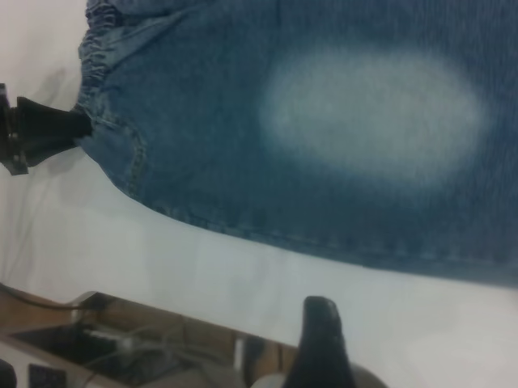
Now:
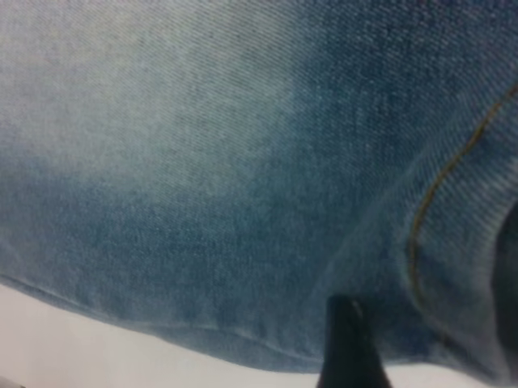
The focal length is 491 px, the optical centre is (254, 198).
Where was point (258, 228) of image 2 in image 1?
[443, 202]
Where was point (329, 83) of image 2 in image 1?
[493, 139]
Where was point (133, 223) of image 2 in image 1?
[371, 196]
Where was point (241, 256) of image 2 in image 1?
[429, 216]
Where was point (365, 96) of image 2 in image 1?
[508, 146]
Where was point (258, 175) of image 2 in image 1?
[450, 176]
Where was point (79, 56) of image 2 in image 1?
[370, 118]
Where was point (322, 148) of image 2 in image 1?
[485, 165]
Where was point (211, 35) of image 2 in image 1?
[444, 116]
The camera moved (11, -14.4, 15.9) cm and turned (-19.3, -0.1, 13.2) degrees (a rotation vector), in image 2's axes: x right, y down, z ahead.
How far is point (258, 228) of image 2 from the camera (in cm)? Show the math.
Same point in image 1: (443, 202)
Lens distortion: small
Corrected for the turn = (443, 202) rotated by (19.3, 0.1, -13.2) degrees = (433, -16)
Shift in y = -16 − 228 = -244 px
Pixels from centre = -16 − 198 = -214 px
Depth = (focal length × move down − pixels from centre × move ahead) ÷ shift = (491 × (-14.4) − (-214) × 15.9) ÷ (-244) = (-7070.4 − (-3402.6)) ÷ (-244) = -3667.8 ÷ (-244) = 15.0 cm
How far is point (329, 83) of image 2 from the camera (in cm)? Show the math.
Same point in image 1: (493, 139)
Lens distortion: small
Corrected for the turn = (493, 139) rotated by (19.3, 0.1, -13.2) degrees = (482, -105)
Shift in y = -105 − 83 = -188 px
Pixels from centre = -105 − 198 = -303 px
Depth = (focal length × move down − pixels from centre × move ahead) ÷ shift = (491 × (-14.4) − (-303) × 15.9) ÷ (-188) = (-7070.4 − (-4817.7)) ÷ (-188) = -2252.7 ÷ (-188) = 12.0 cm
